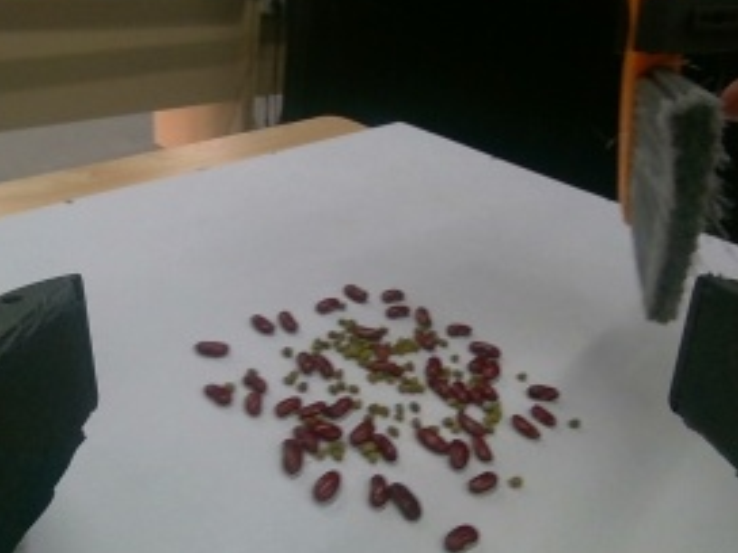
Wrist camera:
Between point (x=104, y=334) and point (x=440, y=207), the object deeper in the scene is point (x=440, y=207).
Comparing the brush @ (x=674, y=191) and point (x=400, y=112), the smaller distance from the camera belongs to the brush @ (x=674, y=191).
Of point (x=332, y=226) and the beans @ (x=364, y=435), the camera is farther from point (x=332, y=226).
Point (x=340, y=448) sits 25.4 cm from the camera.
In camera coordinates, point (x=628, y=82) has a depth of 27.5 cm.
